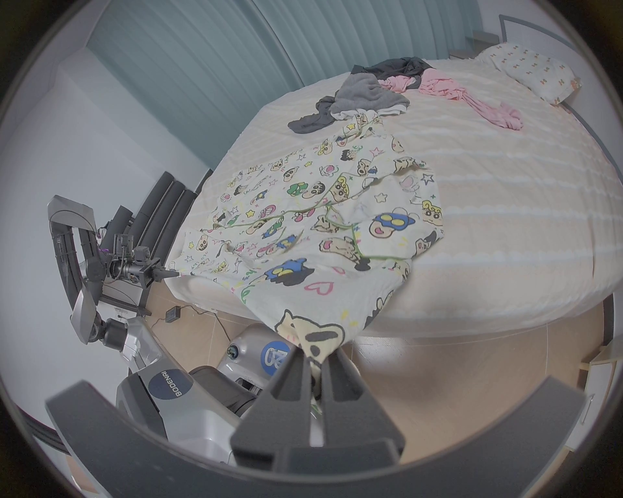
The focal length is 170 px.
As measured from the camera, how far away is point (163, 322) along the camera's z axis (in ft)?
3.79

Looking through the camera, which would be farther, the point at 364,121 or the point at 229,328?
the point at 229,328

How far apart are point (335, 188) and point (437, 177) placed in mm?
187

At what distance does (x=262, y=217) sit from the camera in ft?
1.21

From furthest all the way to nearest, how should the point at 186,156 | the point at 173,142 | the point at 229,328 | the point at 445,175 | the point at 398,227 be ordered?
the point at 186,156
the point at 173,142
the point at 229,328
the point at 445,175
the point at 398,227

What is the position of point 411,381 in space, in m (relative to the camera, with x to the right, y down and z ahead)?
(0.325, 0.424, 0.404)

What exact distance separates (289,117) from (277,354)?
0.92 m

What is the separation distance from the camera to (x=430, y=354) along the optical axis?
0.42 meters

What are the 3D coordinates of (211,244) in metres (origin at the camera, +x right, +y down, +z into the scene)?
(-0.246, -0.013, 0.380)

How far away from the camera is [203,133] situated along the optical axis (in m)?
1.55

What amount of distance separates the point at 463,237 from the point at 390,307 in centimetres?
14.3

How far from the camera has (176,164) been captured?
1601 millimetres

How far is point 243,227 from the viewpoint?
1.226 ft

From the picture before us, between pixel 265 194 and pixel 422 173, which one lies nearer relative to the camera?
pixel 422 173

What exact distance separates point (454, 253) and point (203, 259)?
49.3cm

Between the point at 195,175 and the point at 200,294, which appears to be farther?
the point at 195,175

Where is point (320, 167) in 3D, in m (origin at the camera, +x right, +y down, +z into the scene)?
(0.023, -0.196, 0.376)

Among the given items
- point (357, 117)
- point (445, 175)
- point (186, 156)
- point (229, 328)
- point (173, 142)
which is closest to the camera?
point (445, 175)

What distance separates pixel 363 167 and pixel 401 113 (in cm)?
28.2

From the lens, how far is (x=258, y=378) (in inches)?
14.87

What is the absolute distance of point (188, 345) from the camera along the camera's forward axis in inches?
35.62

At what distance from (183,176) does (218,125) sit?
788 mm

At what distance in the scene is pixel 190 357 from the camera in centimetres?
84.9
